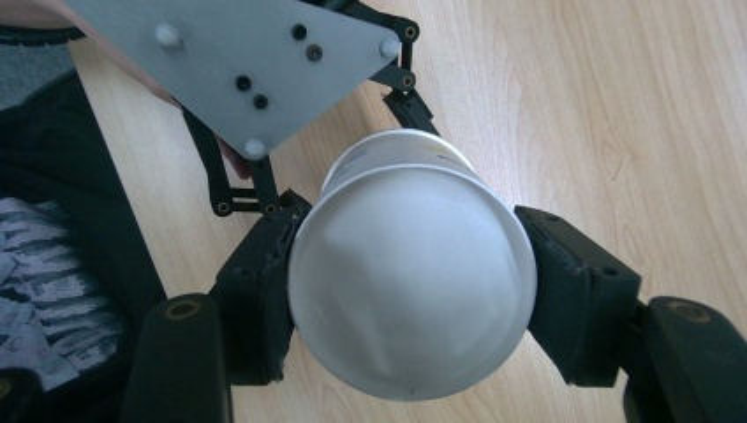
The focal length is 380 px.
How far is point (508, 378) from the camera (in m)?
0.32
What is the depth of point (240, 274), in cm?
6.9
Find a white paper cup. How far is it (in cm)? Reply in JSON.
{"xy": [413, 270], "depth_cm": 8.0}
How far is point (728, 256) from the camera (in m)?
0.30
